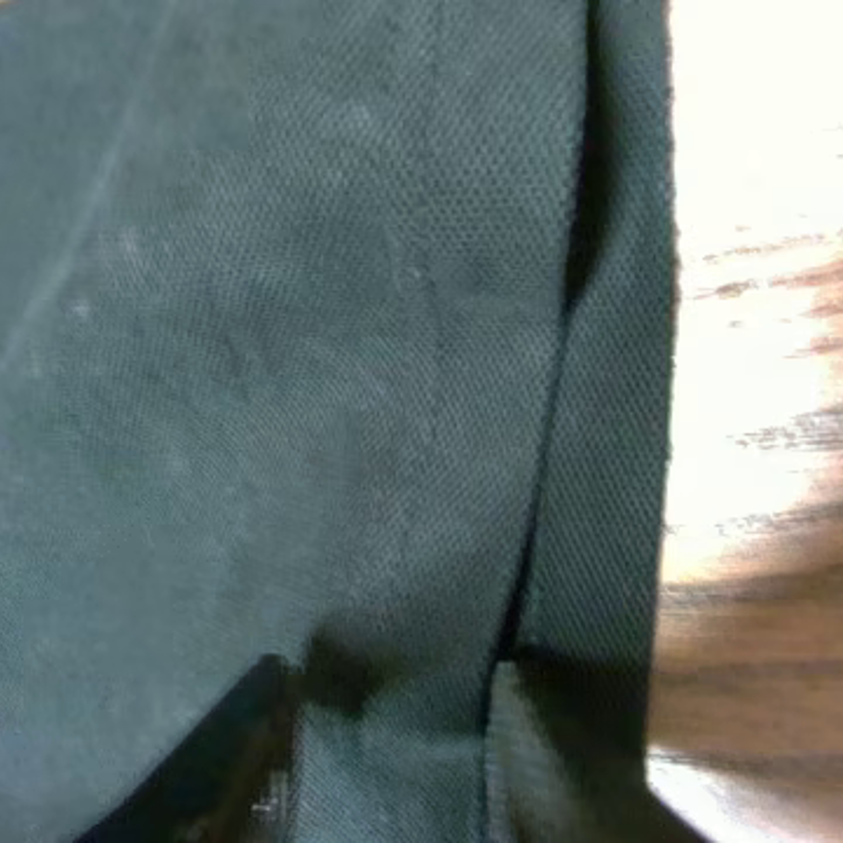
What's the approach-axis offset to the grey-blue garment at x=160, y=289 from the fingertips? approx. 4.2 cm
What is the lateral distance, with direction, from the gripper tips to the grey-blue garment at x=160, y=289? 3.5 cm to the left
